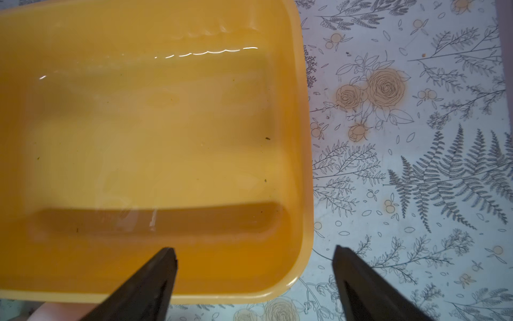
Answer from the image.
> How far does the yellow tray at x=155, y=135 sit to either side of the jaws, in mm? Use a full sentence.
Centering the tool tip on the yellow tray at x=155, y=135 calls for a sideways translation of 124 millimeters left.
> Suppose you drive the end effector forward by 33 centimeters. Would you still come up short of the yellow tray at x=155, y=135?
nope
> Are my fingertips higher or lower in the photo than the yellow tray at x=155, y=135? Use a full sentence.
In the photo, the fingertips appear lower than the yellow tray at x=155, y=135.
